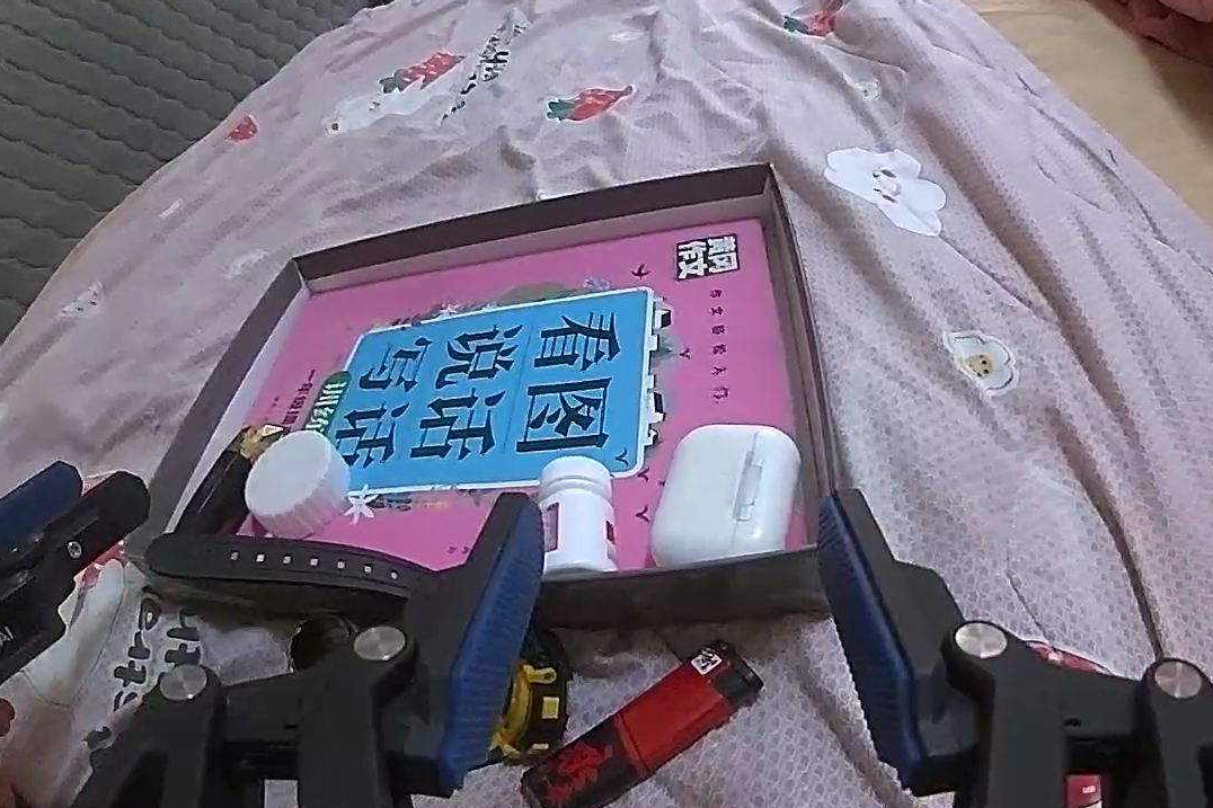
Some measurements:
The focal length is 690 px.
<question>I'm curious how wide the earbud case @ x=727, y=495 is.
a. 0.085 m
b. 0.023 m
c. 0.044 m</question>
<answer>c.</answer>
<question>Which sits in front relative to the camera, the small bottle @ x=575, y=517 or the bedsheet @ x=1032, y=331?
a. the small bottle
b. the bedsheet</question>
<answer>a.</answer>
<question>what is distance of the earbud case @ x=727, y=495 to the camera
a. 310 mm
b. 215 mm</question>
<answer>b.</answer>
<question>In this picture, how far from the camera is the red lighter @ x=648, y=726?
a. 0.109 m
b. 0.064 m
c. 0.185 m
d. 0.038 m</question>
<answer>c.</answer>
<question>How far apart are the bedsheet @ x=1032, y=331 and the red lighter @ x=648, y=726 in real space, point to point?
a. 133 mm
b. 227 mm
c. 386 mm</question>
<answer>b.</answer>
